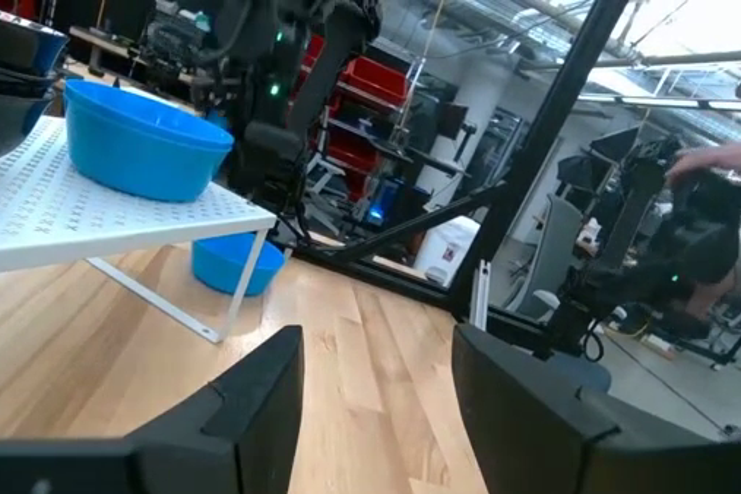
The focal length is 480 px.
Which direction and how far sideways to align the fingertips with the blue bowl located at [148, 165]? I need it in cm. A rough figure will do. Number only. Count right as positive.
-14

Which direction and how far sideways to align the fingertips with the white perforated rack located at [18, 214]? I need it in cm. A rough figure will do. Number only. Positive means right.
-17

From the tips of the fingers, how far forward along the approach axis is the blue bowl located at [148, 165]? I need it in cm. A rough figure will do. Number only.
23

